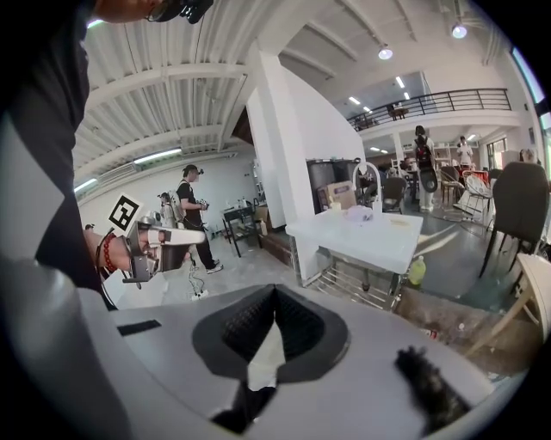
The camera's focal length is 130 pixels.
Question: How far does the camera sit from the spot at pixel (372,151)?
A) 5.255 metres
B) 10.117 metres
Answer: A

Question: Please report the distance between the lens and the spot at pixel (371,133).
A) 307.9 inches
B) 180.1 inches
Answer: B

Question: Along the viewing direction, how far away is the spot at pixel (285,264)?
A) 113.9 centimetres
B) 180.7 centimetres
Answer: B

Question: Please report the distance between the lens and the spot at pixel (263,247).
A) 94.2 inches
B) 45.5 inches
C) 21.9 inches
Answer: A

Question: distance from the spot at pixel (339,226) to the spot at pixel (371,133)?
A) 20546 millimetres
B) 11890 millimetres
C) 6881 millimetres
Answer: C

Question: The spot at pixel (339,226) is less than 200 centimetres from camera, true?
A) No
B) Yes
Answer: B

